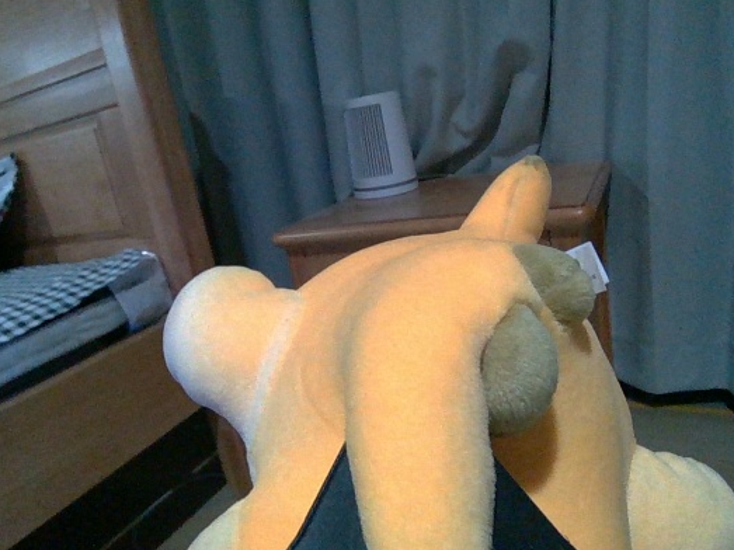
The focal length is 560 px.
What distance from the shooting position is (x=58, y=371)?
701 millimetres

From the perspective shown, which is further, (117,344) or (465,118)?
(465,118)

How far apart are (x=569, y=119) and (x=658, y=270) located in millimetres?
328

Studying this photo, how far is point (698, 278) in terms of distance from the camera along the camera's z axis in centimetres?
104.0

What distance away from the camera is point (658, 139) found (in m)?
0.97

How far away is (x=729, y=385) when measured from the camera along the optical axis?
1.09 meters

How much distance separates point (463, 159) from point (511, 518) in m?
1.17

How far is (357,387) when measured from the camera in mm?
77

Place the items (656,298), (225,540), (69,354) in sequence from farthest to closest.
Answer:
1. (656,298)
2. (69,354)
3. (225,540)

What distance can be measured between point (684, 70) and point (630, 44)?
96 millimetres

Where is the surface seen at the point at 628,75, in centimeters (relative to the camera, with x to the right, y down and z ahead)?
(44.8, -34.3, 96.8)

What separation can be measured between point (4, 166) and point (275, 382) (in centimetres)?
96.6

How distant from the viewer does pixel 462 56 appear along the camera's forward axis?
3.635 feet

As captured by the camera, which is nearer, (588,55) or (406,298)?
(406,298)

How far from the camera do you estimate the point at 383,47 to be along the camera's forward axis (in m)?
1.18

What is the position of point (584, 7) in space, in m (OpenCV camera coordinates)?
(0.366, -0.451, 0.951)

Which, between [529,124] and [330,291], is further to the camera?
[529,124]

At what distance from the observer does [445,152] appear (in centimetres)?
117.9

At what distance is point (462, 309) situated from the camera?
0.08 metres

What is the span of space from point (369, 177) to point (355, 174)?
0.04 meters

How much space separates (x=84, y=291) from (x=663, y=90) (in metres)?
0.95

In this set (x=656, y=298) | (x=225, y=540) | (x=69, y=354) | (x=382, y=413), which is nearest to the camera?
(x=382, y=413)

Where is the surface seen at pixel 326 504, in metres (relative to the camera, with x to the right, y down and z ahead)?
(-0.005, 0.030, 0.071)
